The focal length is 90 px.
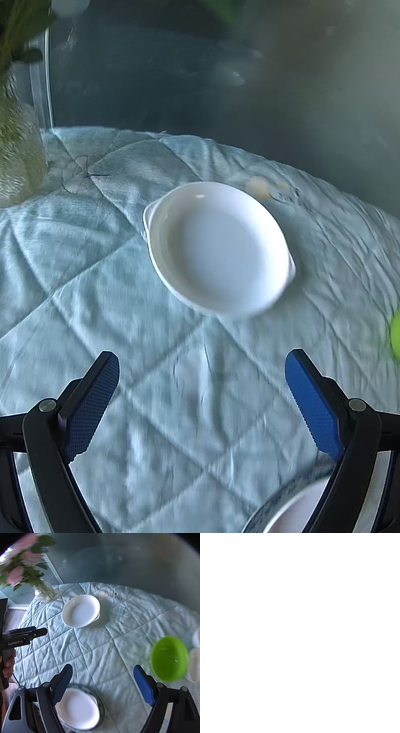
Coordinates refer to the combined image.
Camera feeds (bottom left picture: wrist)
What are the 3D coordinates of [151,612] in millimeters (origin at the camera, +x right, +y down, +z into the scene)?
(179, -76, 293)

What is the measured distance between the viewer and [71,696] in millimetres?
232

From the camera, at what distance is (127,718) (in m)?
0.183

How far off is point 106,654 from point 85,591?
0.280 m

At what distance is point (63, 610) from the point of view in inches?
13.48

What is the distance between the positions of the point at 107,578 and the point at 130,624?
340 millimetres

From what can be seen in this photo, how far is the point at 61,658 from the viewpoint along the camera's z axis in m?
0.293

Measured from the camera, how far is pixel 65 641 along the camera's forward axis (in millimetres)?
313

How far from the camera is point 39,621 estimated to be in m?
0.379

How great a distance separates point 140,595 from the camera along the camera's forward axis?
0.314 m

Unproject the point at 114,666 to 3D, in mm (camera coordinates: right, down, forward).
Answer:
(39, 94, 255)

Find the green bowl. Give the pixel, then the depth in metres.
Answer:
(169, 658), 0.220 metres

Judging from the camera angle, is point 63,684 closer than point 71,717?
Yes

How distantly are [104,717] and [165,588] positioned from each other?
0.611 metres

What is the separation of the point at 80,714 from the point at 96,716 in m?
0.065

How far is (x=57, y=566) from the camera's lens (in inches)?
15.73

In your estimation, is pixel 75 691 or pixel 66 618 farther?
pixel 66 618

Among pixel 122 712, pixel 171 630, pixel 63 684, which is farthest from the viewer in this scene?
pixel 171 630
